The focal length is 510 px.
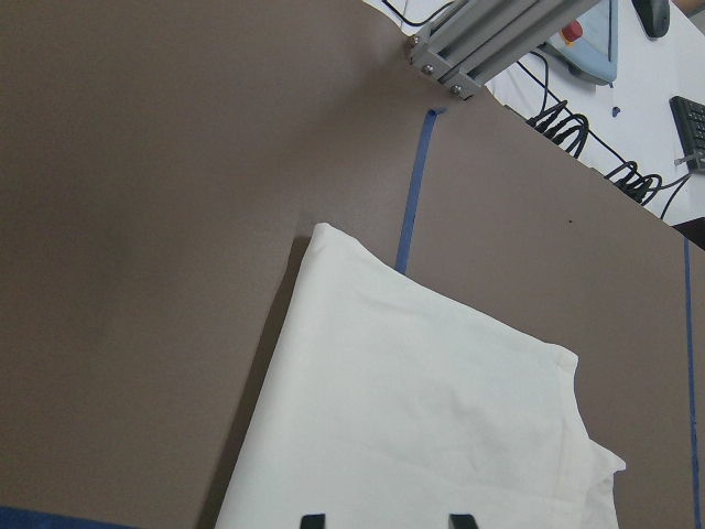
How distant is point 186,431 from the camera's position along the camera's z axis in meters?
0.273

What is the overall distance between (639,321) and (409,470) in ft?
1.088

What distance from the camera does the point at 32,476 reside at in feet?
0.766

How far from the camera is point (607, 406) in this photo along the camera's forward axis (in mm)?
470

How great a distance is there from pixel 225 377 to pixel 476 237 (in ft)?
0.788

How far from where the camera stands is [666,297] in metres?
0.570

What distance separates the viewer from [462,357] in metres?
0.388

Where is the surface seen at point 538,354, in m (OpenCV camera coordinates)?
(0.156, 0.073, 0.433)

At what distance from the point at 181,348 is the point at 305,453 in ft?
0.314

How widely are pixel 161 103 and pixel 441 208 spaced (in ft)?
0.725

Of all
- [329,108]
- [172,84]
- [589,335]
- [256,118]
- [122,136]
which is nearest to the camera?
[122,136]

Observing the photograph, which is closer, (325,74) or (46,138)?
(46,138)

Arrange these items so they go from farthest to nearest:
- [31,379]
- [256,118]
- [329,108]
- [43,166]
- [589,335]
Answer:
1. [589,335]
2. [329,108]
3. [256,118]
4. [43,166]
5. [31,379]

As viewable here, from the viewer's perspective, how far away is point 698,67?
42.44 inches

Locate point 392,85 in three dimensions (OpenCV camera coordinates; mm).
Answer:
(32, -149, 419)

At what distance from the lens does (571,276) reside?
1.597 ft

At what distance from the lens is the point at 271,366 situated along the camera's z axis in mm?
306

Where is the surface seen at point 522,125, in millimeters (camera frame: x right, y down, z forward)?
(166, -140, 502)

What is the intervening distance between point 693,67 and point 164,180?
1.179 meters

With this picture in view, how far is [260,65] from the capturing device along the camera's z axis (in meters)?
0.355

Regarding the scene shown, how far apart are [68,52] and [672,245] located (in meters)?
0.633

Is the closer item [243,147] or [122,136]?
[122,136]

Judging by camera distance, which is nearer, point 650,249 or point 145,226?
point 145,226
